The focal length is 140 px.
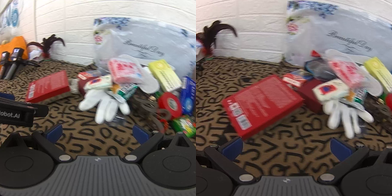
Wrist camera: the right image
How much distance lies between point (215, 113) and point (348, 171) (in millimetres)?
297

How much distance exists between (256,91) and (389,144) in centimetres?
32.0

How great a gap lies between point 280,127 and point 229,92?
17.8 cm

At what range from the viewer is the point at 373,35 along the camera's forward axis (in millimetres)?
391

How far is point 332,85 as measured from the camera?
30.4 cm

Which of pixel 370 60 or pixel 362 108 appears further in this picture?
pixel 370 60

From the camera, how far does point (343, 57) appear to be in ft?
1.182

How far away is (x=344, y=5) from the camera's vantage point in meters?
0.378

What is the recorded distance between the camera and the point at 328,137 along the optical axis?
0.855 ft

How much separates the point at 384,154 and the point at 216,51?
0.697m

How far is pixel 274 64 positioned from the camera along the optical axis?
0.516m

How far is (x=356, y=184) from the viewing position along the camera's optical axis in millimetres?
49

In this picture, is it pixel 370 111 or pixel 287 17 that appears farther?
pixel 287 17

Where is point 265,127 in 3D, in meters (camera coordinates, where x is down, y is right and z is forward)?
(0.052, -0.051, 0.234)

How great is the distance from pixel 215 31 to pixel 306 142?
0.550 m

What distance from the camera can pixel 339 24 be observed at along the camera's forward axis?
1.337ft

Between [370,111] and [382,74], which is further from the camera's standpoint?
[382,74]

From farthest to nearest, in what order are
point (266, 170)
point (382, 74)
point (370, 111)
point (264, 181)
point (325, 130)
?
point (382, 74) → point (370, 111) → point (325, 130) → point (266, 170) → point (264, 181)

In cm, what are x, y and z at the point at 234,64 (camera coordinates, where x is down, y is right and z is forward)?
(-13.4, -23.0, 48.6)

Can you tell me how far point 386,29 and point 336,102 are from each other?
14.27 inches

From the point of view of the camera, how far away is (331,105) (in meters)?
0.274

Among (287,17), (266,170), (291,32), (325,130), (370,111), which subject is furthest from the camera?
(291,32)

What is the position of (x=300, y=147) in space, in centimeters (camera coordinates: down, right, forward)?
(9.0, 1.3, 23.7)
